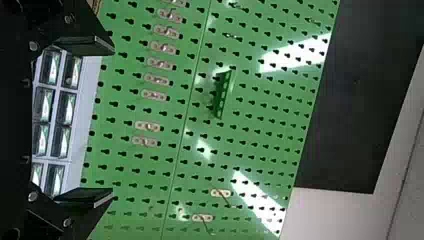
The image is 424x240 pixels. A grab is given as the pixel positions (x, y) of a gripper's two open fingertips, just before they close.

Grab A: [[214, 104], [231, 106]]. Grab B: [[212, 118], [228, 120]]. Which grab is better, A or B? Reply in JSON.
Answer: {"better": "A", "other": "off_balance"}

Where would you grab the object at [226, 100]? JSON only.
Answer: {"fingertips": [[213, 103], [232, 107]]}

